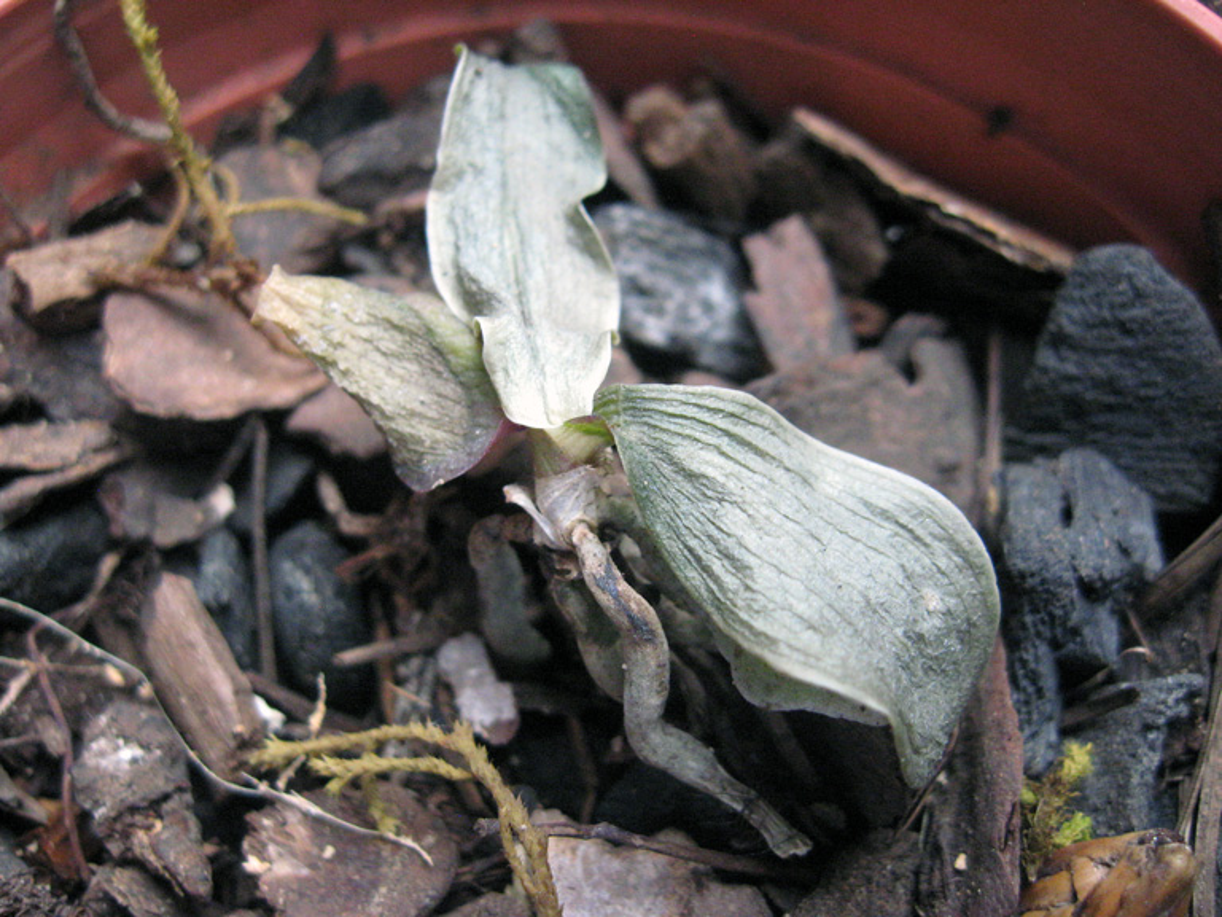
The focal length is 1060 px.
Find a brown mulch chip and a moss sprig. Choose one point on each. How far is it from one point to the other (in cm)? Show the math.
Brown mulch chip: at (198, 358), depth ≈ 9.3 cm
Moss sprig: at (1055, 807), depth ≈ 7.6 cm
Offset across the image ≈ 7.7 cm
Depth offset = 9.3 − 7.6 = 1.7 cm
Straight-line distance = √(offset across the image² + depth offset²) = √(7.7² + 1.7²) = 7.9 cm
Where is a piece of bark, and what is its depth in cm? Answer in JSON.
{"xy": [939, 198], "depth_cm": 10.3}
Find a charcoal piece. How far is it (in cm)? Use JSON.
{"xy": [1068, 577], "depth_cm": 8.2}
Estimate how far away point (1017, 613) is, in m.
0.08
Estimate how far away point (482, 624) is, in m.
0.09
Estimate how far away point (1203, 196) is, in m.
0.09
